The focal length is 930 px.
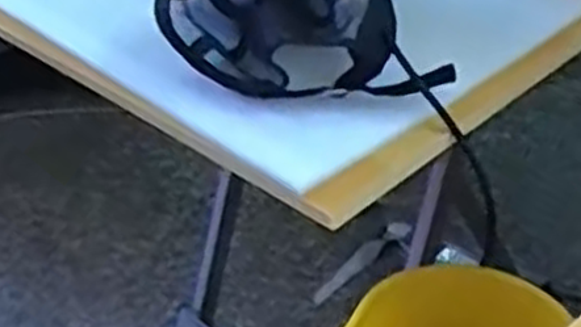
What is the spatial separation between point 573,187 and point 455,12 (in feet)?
2.662

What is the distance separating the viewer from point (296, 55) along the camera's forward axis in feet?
2.086

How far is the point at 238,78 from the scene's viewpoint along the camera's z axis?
672mm

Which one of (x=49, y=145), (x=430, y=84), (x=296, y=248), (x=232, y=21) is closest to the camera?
(x=430, y=84)

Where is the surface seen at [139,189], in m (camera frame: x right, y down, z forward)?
(-0.229, 0.040, 1.430)

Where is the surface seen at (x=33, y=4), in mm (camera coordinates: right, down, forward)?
(-240, -149, 872)

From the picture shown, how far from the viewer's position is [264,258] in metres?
1.333

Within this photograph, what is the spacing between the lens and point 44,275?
4.316 ft

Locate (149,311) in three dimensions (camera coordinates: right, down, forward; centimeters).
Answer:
(-18.6, 19.6, 124.7)

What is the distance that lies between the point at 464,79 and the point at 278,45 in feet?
0.438

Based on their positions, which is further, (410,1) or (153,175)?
(153,175)

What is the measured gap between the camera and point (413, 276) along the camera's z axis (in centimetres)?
71.6

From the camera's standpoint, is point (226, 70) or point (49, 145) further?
point (49, 145)

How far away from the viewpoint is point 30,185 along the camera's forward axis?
4.768ft

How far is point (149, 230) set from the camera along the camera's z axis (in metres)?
1.391

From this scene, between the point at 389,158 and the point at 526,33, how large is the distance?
0.181 m

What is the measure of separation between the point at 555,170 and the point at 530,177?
50mm

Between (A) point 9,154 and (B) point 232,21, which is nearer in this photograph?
(B) point 232,21

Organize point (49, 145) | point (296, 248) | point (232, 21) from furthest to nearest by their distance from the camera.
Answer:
point (49, 145)
point (296, 248)
point (232, 21)

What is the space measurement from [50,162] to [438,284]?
0.915 metres

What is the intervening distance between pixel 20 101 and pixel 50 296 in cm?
52.8

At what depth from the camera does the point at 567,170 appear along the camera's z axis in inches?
56.53

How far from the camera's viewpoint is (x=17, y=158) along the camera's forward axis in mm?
1524
